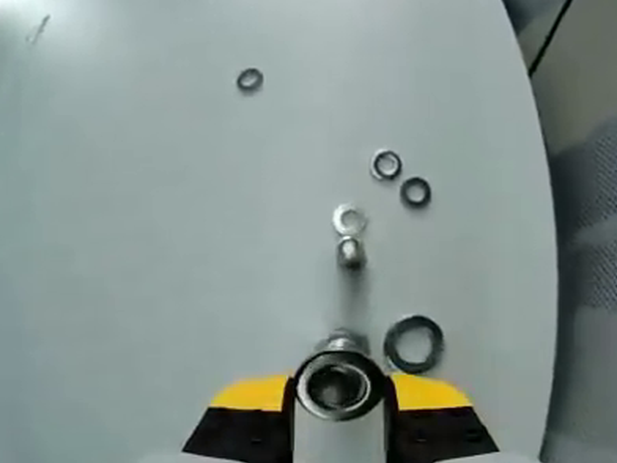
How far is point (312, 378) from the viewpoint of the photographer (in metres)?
0.128

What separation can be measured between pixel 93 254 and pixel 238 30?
0.688ft

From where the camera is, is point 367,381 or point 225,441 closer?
point 225,441

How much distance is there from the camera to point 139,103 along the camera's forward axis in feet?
0.767

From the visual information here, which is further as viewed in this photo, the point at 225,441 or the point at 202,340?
the point at 202,340

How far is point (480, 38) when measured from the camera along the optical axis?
0.201 metres

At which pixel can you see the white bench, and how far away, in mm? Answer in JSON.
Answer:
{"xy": [123, 240], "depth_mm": 218}

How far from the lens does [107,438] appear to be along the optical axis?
201mm

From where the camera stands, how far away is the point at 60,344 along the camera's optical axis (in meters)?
0.218

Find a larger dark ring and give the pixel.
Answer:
(414,344)

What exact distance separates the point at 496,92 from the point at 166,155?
24.1 cm

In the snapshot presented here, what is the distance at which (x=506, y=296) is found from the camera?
176mm

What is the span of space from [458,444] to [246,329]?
6.10 inches

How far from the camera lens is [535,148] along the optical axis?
7.27 inches

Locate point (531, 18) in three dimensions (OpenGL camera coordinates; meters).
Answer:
(0.182, 0.180, -0.188)

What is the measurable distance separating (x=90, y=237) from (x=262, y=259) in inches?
5.81

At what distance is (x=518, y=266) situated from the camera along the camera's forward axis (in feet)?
0.582

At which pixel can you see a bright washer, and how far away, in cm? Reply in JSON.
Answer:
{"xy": [350, 219], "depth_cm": 19.6}

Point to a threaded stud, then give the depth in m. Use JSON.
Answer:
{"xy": [351, 251], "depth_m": 0.190}

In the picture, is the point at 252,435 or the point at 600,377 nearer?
the point at 252,435

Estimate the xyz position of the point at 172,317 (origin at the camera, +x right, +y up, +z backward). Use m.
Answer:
(-0.091, -0.057, -0.205)
